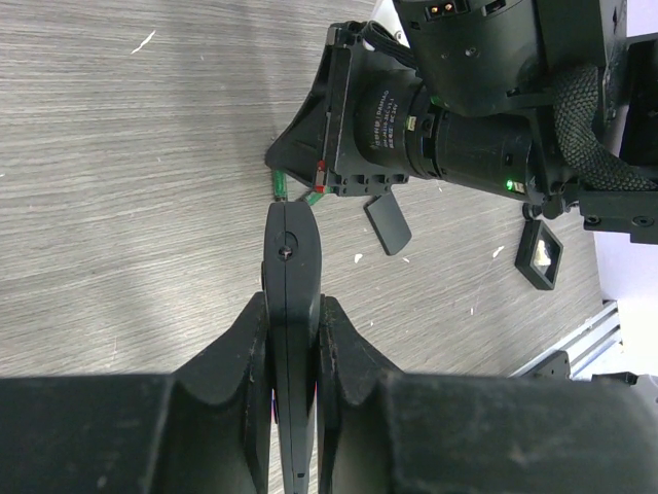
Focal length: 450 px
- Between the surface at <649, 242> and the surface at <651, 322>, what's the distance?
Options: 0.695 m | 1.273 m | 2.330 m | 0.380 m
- 0.695 m
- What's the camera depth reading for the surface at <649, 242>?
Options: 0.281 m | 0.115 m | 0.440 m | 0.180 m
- 0.180 m
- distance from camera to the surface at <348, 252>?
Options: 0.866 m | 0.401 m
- 0.401 m
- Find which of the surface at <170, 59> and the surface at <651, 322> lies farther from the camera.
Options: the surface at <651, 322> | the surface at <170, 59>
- the surface at <651, 322>
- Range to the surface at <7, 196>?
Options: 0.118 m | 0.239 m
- 0.239 m
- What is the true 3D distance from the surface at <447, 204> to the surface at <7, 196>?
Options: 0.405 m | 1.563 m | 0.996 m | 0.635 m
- 0.405 m
